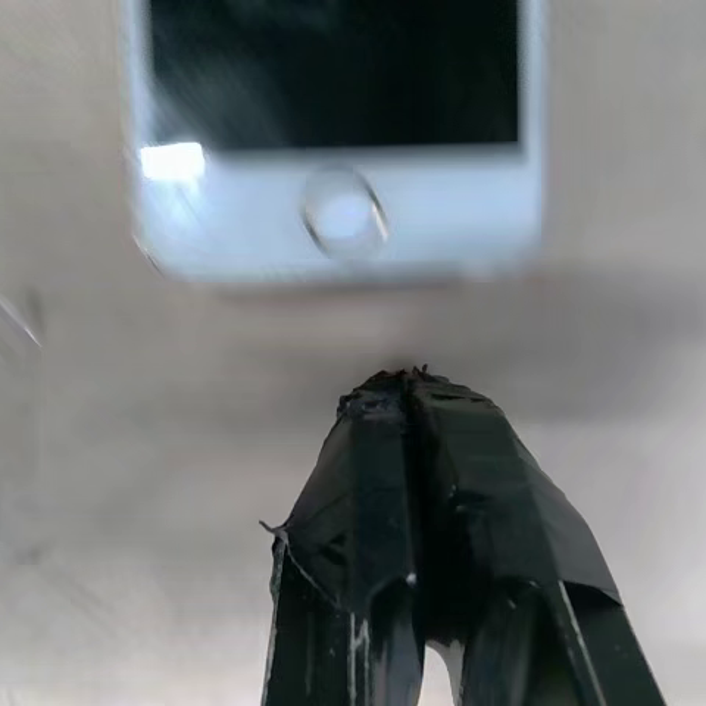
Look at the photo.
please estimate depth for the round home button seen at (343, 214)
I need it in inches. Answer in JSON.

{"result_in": 3.4}

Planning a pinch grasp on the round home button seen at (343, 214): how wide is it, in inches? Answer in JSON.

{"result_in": 0.4}

